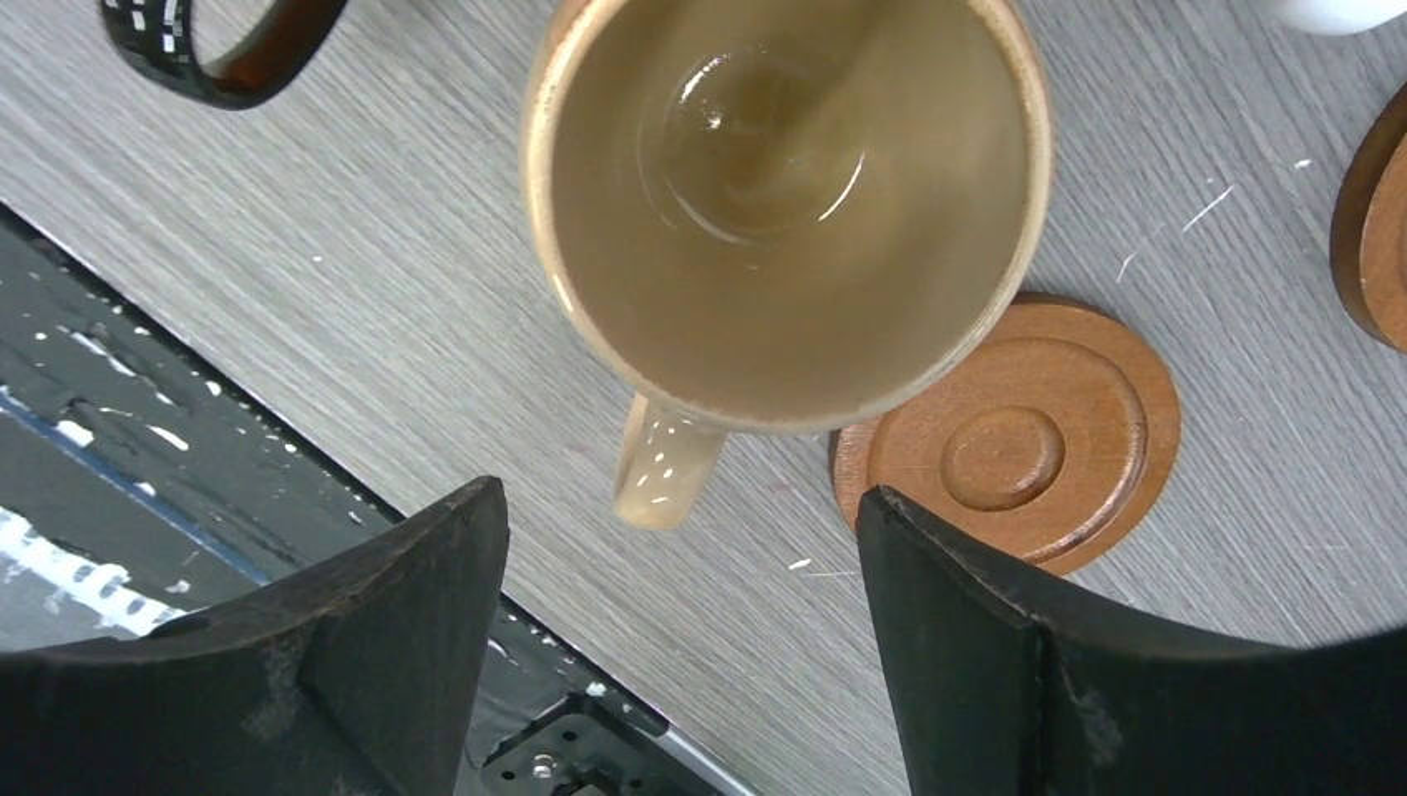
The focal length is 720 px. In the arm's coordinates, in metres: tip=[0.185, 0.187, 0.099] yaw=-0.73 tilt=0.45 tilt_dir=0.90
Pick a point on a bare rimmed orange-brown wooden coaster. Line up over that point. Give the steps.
Bare rimmed orange-brown wooden coaster: pixel (1027, 448)
Where the gripper would land: (682, 471)
Offset right in the picture ≈ 0.111 m
Offset up in the picture ≈ -0.032 m (measured in the arm's xy plane; from this camera angle, the point appears above the landing spot)
Picture right, in the arm's axes = (cos(yaw), sin(yaw)) = (cos(-0.73), sin(-0.73)) = (0.745, -0.667)
Picture up, in the arm's axes = (-sin(yaw), cos(yaw)) = (0.667, 0.745)
Move = offset right × picture right + offset up × picture up = 0.111 × (0.745, -0.667) + (-0.032) × (0.667, 0.745) = (0.061, -0.098) m
New position = tip + move = (0.185, 0.187) + (0.061, -0.098) = (0.246, 0.089) m
Length of the move = √(0.061² + (-0.098)²) = 0.115 m
Lined up before the move (within 0.02 m)? 0.115 ≥ 0.02, so no
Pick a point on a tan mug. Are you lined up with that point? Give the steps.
Tan mug: pixel (788, 148)
Where the gripper would land: (682, 471)
Offset right in the picture ≈ 0.027 m
Offset up in the picture ≈ 0.062 m
Picture right, in the arm's axes = (cos(yaw), sin(yaw)) = (cos(-0.73), sin(-0.73)) = (0.745, -0.667)
Picture up, in the arm's axes = (-sin(yaw), cos(yaw)) = (0.667, 0.745)
Move = offset right × picture right + offset up × picture up = 0.027 × (0.745, -0.667) + 0.062 × (0.667, 0.745) = (0.061, 0.028) m
New position = tip + move = (0.185, 0.187) + (0.061, 0.028) = (0.246, 0.215) m
Length of the move = √(0.061² + 0.028²) = 0.067 m
Lined up (within 0.02 m)? 0.067 ≥ 0.02, so no
